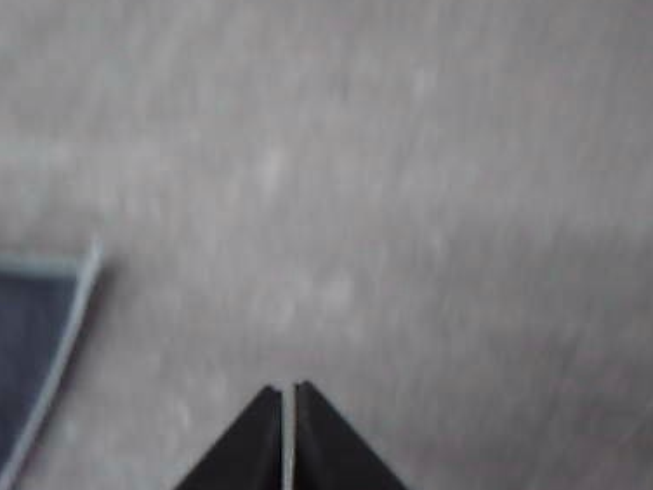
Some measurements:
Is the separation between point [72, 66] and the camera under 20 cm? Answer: No
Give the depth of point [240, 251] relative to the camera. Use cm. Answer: ~36.5 cm
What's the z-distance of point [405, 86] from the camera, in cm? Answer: ~38.9 cm
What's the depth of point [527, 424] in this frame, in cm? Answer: ~29.3 cm
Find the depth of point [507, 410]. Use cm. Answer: ~29.7 cm
